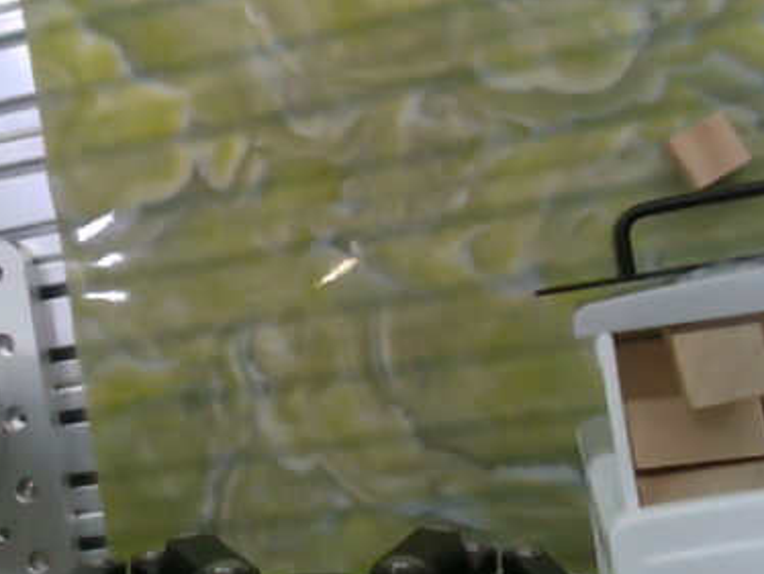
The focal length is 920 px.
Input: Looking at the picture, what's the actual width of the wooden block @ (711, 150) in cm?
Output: Approx. 3.3 cm
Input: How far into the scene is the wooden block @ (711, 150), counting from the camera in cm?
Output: Approx. 47.3 cm
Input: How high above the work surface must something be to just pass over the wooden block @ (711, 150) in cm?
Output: Approx. 3.0 cm
